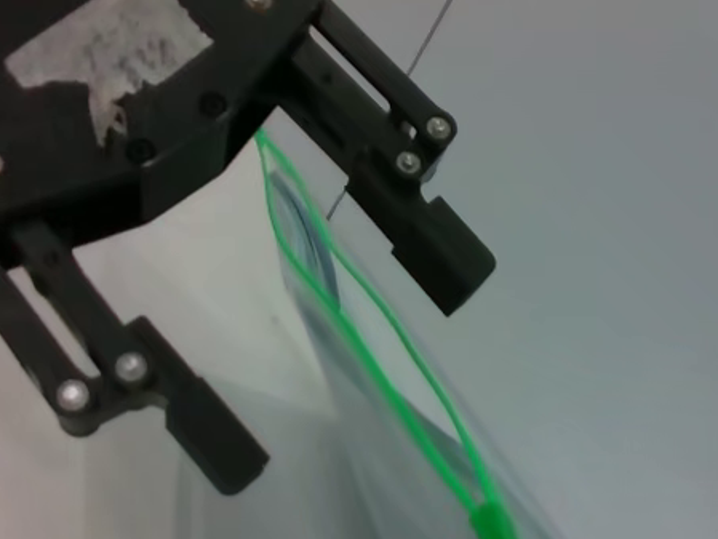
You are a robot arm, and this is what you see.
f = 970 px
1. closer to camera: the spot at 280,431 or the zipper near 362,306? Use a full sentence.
Checking the spot at 280,431 against the zipper near 362,306, the one with less depth is the spot at 280,431.
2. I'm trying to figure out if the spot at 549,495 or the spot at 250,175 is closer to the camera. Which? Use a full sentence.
Of the spot at 549,495 and the spot at 250,175, the camera is closer to the spot at 549,495.
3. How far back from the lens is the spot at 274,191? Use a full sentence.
The spot at 274,191 has a depth from the camera of 59 centimetres.
